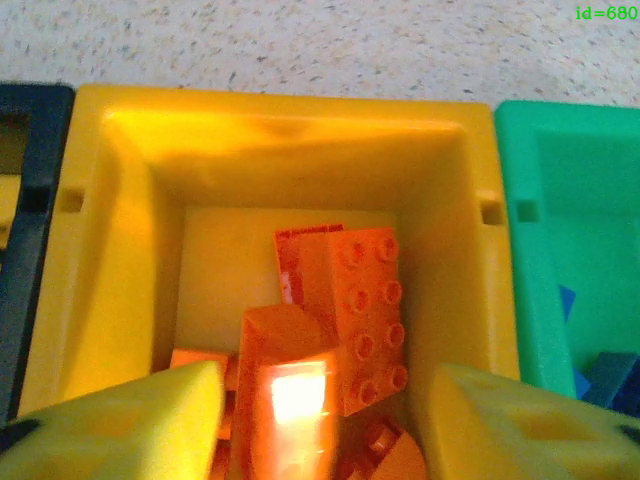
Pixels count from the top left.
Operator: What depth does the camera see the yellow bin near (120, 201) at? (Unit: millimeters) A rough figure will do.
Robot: 115
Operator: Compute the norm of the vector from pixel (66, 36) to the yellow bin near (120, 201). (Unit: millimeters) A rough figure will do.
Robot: 146
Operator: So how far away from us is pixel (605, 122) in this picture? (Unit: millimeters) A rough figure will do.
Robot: 114
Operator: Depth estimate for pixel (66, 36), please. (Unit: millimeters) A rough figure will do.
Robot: 199
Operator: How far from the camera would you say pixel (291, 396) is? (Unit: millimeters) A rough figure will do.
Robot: 106
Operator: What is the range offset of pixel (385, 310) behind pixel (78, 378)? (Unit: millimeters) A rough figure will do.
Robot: 48
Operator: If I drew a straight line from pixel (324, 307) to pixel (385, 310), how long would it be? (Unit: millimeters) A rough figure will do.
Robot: 23
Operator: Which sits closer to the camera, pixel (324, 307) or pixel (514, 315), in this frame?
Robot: pixel (514, 315)
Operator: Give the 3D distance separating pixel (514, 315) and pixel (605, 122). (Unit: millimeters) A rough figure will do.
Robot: 66
